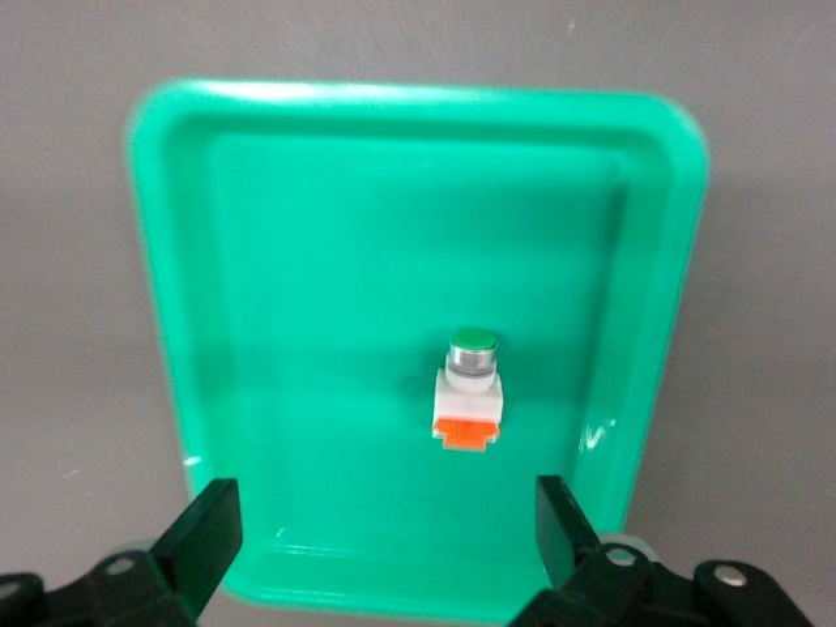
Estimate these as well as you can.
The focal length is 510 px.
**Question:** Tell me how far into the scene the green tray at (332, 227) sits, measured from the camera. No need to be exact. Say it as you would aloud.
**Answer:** twenty-seven centimetres

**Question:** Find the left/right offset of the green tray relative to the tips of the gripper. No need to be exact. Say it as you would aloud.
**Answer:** left: four centimetres

